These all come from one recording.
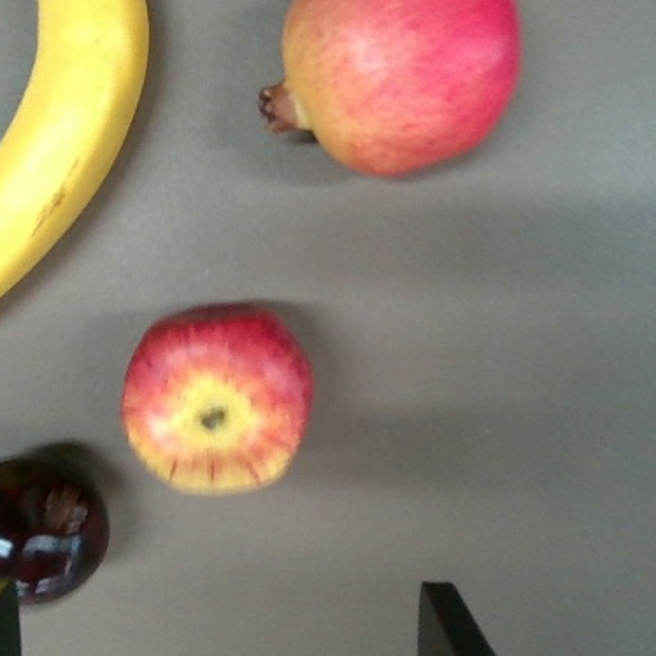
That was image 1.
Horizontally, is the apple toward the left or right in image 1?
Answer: Left
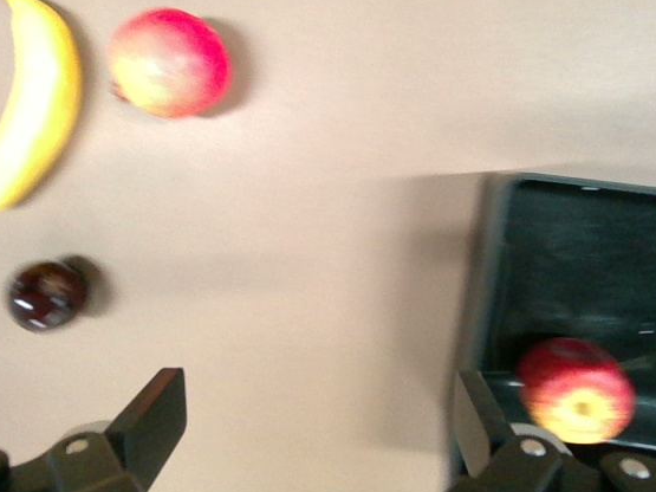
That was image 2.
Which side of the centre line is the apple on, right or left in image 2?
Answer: Right
